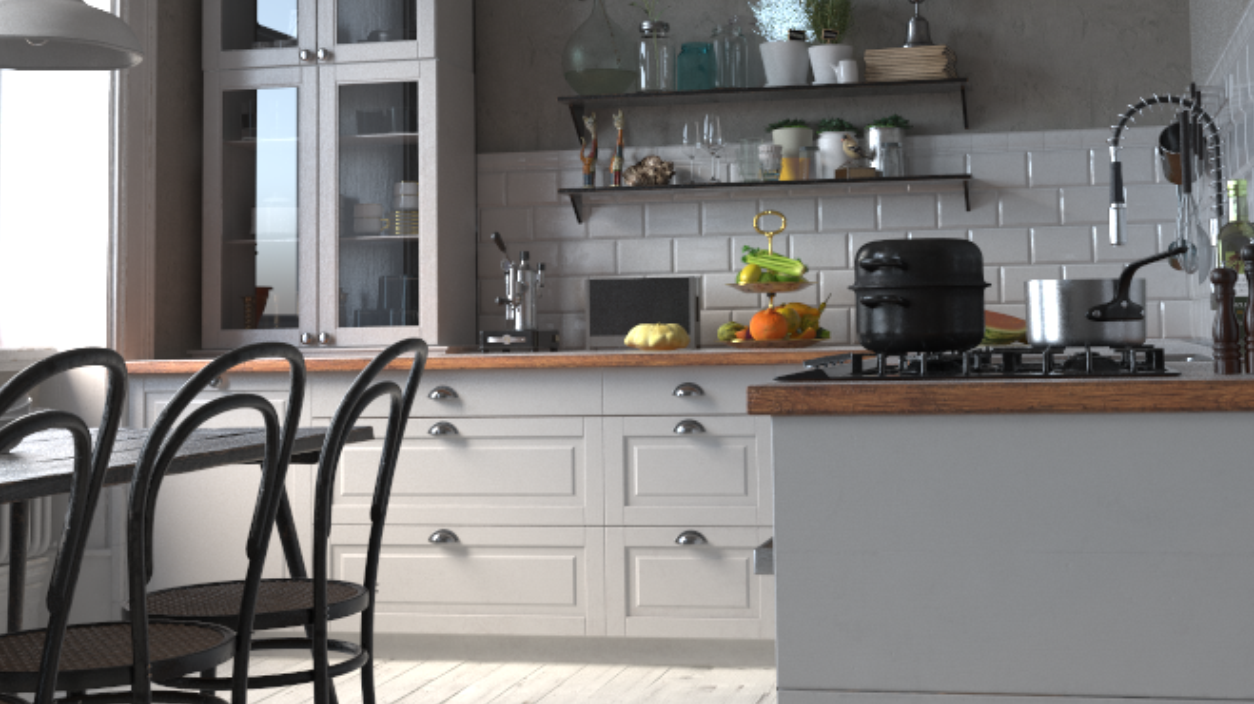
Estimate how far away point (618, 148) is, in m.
5.456
